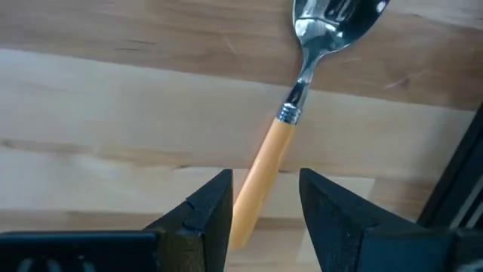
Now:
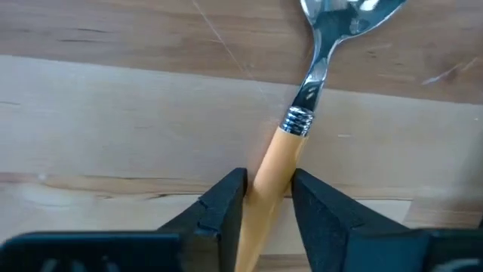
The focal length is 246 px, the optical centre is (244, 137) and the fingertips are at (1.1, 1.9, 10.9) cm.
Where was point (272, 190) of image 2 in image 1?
[269, 167]
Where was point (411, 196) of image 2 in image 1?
[375, 175]
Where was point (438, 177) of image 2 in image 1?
[396, 160]
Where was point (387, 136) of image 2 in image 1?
[357, 127]
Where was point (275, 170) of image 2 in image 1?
[272, 150]
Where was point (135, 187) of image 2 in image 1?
[164, 160]
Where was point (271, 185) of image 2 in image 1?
[269, 162]
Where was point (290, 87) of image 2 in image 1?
[284, 88]
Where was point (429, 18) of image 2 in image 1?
[388, 40]
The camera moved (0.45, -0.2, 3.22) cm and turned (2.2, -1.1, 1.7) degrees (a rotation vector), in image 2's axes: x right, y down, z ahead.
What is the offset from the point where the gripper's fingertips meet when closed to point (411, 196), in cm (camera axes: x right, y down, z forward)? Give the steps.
In image 1: (375, 175)
Lens distortion: small
Without the rotation = (375, 175) rotated by (-2.2, 1.1, -1.7) degrees = (383, 181)
Shift in x = 383 - 411 = -28 px
Pixels from centre = 383 - 244 = 139 px
Depth = (focal length · move right - pixels from centre · move ahead) / shift = (246 · 0.45 - 139 · 3.22) / (-28) = (110.7 - 447.58) / (-28) = -336.88 / (-28) = 12.0 cm
Right of the camera = (x - centre x) · depth / focal length = (411 - 244) · 12.0 / 246 = 8.1 cm
Down from the camera = (y - centre y) · depth / focal length = (196 - 137) · 12.0 / 246 = 2.9 cm
Offset = (right, down, depth) - fingertips = (8.1, 2.9, 12.0) - (1.1, 1.9, 10.9) = (7.0, 1.0, 1.1) cm
Would closing now pinch that exact spot? no
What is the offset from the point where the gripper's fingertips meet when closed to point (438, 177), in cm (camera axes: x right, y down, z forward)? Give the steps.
In image 1: (396, 160)
Lens distortion: small
Without the rotation = (396, 160) rotated by (-2.2, 1.1, -1.7) degrees = (404, 165)
Shift in x = 404 - 438 = -34 px
Pixels from centre = 404 - 244 = 160 px
Depth = (focal length · move right - pixels from centre · move ahead) / shift = (246 · 0.45 - 160 · 3.22) / (-34) = (110.7 - 515.2) / (-34) = -404.5 / (-34) = 11.9 cm
Right of the camera = (x - centre x) · depth / focal length = (438 - 244) · 11.9 / 246 = 9.4 cm
Down from the camera = (y - centre y) · depth / focal length = (177 - 137) · 11.9 / 246 = 1.9 cm
Offset = (right, down, depth) - fingertips = (9.4, 1.9, 11.9) - (1.1, 1.9, 10.9) = (8.3, 0.0, 1.0) cm
Would closing now pinch that exact spot? no
